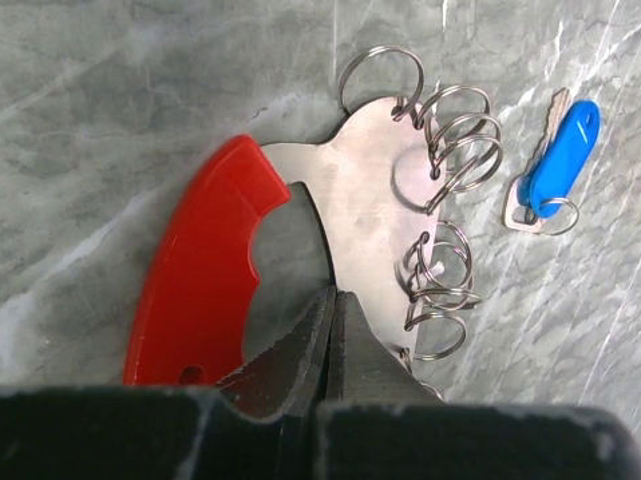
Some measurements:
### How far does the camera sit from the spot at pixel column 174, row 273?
0.123 m

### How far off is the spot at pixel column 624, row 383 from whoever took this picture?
0.283 m

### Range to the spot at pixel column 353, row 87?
0.137 m

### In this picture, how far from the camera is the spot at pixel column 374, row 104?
0.141 m

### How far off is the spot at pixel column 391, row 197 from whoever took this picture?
0.153 m

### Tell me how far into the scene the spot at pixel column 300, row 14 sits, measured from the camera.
0.123 m

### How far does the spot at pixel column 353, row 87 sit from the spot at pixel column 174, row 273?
0.065 m

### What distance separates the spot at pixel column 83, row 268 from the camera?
0.116 m

